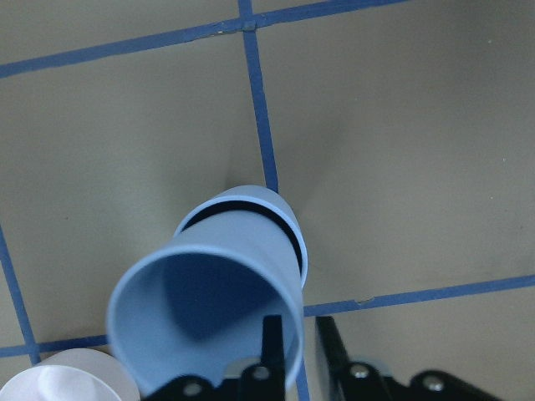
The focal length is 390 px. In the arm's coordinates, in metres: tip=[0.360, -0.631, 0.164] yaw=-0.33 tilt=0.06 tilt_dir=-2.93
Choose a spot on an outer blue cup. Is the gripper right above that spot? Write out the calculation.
Outer blue cup: pixel (188, 308)
Spot straight below the gripper: (298, 343)
Offset right in the image: about -0.053 m
Offset up in the image: about 0.003 m
Image right, in the arm's axes = (cos(yaw), sin(yaw)) = (cos(-0.33), sin(-0.33)) = (0.946, -0.324)
Image up, in the arm's axes = (-sin(yaw), cos(yaw)) = (0.324, 0.946)
Move = offset right * image right + offset up * image up = -0.053 * (0.946, -0.324) + 0.003 * (0.324, 0.946) = (-0.049, 0.020) m
New position = tip + move = (0.360, -0.631) + (-0.049, 0.020) = (0.311, -0.611) m
Length of the move = sqrt((-0.049)^2 + 0.020^2) = 0.053 m
Lined up (within 0.02 m)? 0.053 >= 0.02, so no
